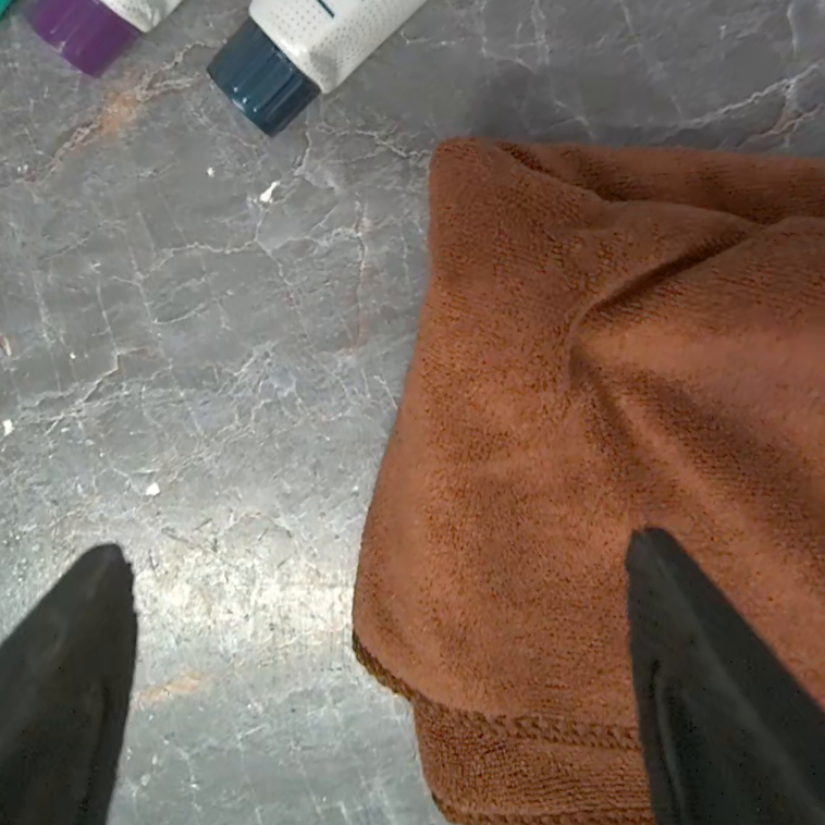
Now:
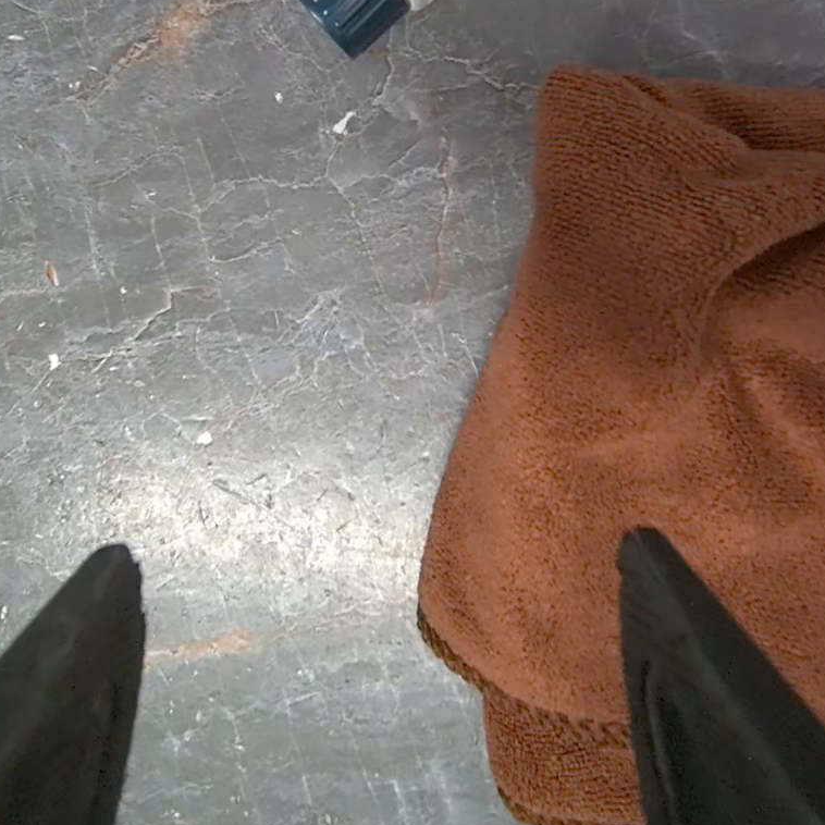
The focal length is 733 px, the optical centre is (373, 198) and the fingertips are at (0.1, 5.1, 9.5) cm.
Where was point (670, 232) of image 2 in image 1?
[536, 276]
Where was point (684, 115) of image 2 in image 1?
[547, 177]
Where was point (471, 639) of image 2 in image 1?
[397, 652]
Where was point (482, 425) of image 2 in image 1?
[398, 456]
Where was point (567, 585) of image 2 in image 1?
[474, 592]
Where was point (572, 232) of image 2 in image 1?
[458, 281]
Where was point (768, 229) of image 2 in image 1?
[615, 269]
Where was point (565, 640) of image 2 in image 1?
[476, 643]
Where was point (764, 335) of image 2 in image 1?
[626, 360]
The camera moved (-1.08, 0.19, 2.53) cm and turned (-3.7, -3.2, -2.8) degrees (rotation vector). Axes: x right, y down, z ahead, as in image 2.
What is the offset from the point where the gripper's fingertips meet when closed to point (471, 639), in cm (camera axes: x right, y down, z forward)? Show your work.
Same point in image 1: (397, 652)
Lens distortion: small
Without the rotation = (397, 652) rotated by (3.7, 3.2, 2.8) degrees = (416, 592)
Parallax in x = 416 - 471 = -55 px
Pixels from centre = 416 - 373 = 43 px
Depth = (focal length * move right - pixels from centre * move ahead) / parallax = (733 * (-1.08) - 43 * 2.53) / (-55) = (-791.64 - 108.79) / (-55) = -900.43 / (-55) = 16.4 cm
Right of the camera ~ 2.2 cm
Down from the camera ~ 9.2 cm
Offset = (right, down, depth) - fingertips = (2.2, 9.2, 16.4) - (0.1, 5.1, 9.5) = (2.1, 4.1, 6.9) cm
Between the fingers? no
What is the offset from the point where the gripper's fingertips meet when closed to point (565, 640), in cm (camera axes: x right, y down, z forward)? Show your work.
Same point in image 1: (476, 643)
Lens distortion: small
Without the rotation = (476, 643) rotated by (3.7, 3.2, 2.8) degrees = (493, 589)
Parallax in x = 493 - 565 = -72 px
Pixels from centre = 493 - 373 = 120 px
Depth = (focal length * move right - pixels from centre * move ahead) / parallax = (733 * (-1.08) - 120 * 2.53) / (-72) = (-791.64 - 303.6) / (-72) = -1095.24 / (-72) = 15.2 cm
Right of the camera ~ 4.0 cm
Down from the camera ~ 8.5 cm
Offset = (right, down, depth) - fingertips = (4.0, 8.5, 15.2) - (0.1, 5.1, 9.5) = (3.9, 3.4, 5.7) cm
Between the fingers? no
